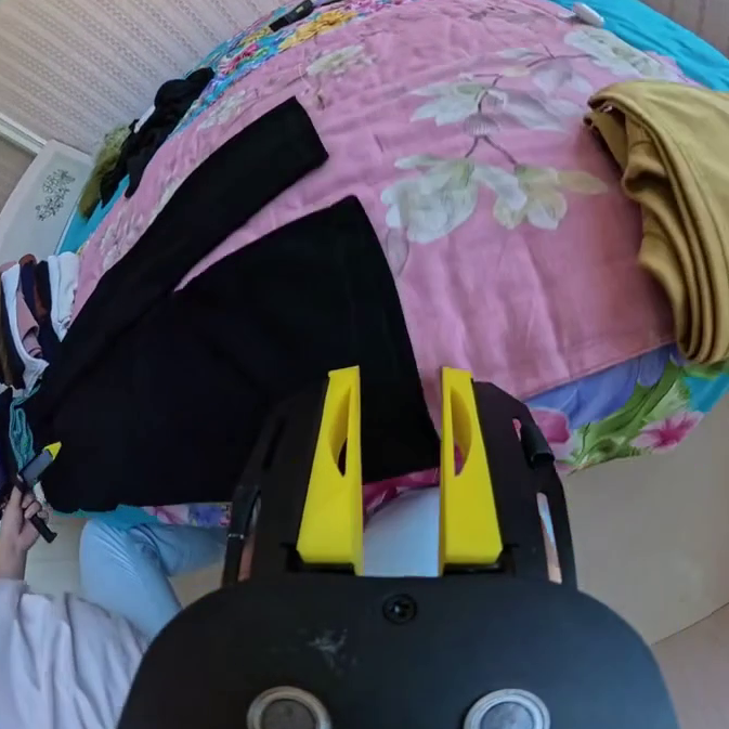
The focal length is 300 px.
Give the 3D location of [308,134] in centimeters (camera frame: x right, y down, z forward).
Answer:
(-6.9, -25.0, 27.8)

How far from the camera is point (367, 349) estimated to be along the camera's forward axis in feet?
0.646

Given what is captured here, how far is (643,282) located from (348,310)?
19.1 centimetres

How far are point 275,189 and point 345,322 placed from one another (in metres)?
0.183

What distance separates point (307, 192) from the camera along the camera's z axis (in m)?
0.260

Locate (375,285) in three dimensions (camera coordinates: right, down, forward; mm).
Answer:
(7, -54, 203)

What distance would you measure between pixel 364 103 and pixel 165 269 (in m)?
0.307

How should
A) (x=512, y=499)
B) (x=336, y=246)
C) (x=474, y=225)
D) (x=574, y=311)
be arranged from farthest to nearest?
(x=336, y=246)
(x=474, y=225)
(x=574, y=311)
(x=512, y=499)

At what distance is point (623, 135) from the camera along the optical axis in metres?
0.111

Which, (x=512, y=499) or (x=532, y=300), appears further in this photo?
(x=532, y=300)

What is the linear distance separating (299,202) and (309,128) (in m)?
0.115

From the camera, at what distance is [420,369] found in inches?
7.15

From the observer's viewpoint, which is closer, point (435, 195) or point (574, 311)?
point (574, 311)

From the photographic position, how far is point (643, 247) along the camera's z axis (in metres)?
0.106

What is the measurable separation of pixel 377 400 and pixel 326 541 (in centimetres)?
13.3

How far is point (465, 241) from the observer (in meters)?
0.182

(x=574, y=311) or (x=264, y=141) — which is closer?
(x=574, y=311)

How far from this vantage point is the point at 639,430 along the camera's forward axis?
0.514 ft

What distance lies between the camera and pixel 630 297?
12.8 centimetres

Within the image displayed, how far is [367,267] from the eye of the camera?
8.18 inches

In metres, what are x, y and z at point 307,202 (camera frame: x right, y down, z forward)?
(-0.055, -0.148, 0.256)

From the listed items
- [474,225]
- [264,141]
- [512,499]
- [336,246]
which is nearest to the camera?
[512,499]

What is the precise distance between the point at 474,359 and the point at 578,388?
0.212ft
